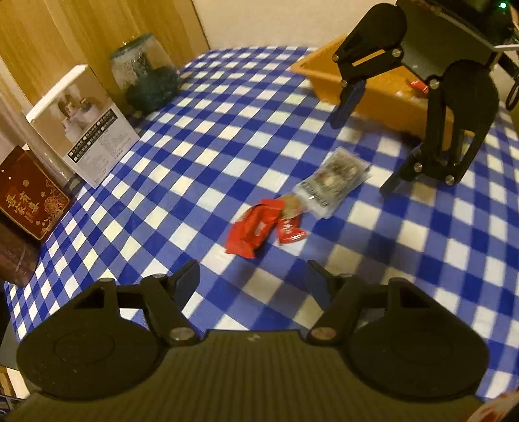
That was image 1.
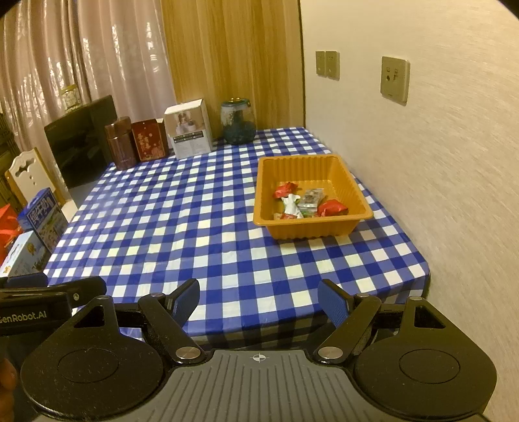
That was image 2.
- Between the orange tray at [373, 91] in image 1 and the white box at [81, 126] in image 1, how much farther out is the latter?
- Roughly 2.7 inches farther from the camera.
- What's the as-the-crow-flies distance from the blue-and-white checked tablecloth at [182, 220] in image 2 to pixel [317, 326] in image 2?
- 14.7 inches or so.
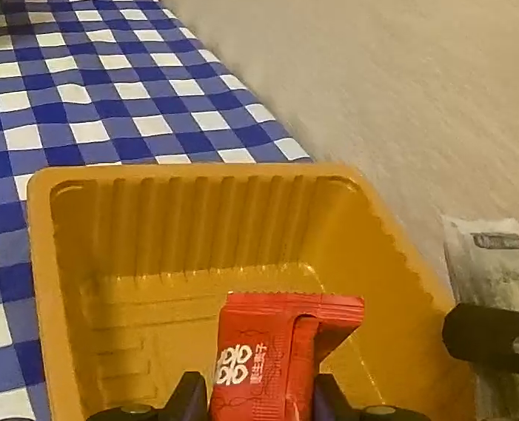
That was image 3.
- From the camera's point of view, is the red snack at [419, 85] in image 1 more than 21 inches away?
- No
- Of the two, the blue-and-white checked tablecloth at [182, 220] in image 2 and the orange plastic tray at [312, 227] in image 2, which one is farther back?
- The blue-and-white checked tablecloth.
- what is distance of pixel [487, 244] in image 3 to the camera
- 7.2 inches, roughly.
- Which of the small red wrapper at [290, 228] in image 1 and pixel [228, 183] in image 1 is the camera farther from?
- Pixel [228, 183] in image 1 lies farther out.
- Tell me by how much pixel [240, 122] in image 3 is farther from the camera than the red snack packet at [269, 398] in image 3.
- 13.9 inches behind.
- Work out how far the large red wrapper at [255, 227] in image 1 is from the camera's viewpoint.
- I'd say 8.8 inches.
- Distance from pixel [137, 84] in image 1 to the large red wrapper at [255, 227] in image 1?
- About 15.5 inches.
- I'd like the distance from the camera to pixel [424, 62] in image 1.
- About 4.6 inches from the camera.
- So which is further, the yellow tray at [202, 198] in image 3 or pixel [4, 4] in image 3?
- That would be pixel [4, 4] in image 3.
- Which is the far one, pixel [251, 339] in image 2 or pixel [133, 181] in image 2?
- That's pixel [133, 181] in image 2.
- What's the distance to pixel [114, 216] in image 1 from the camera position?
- I'd estimate 12.6 inches.
